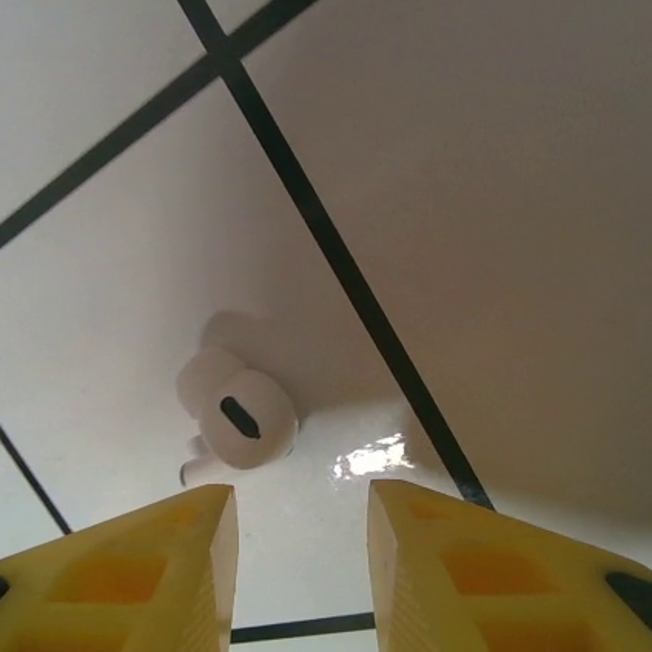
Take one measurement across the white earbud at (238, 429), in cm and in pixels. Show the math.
True size ≈ 1.9 cm
Edge pixels: (236, 357), (240, 469)
Size in pixels = √((240 - 236)² + (469 - 357)²) = 112 px
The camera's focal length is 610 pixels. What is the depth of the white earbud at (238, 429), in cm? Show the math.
Depth = focal length · true size / size in pixels = 610 · 1.9 / 112 = 10.3 cm
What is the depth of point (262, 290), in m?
0.099
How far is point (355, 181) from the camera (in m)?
0.087
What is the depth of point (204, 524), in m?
0.075
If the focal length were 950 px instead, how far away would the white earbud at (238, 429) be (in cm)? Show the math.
Depth = focal length · true size / size in pixels = 950 · 1.9 / 112 = 16.1 cm
